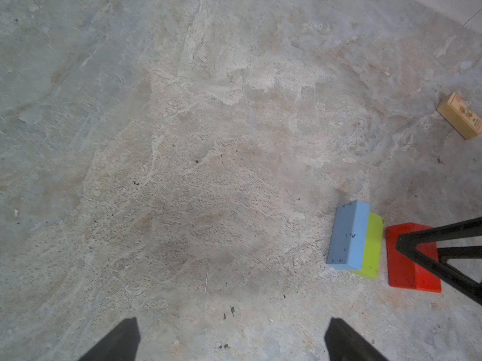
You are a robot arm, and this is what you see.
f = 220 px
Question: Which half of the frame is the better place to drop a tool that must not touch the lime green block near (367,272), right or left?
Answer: left

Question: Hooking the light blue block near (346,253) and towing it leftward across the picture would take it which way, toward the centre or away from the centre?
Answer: toward the centre

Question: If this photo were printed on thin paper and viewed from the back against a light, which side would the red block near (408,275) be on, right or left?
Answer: left

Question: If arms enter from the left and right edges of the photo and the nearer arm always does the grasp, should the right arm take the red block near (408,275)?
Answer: yes

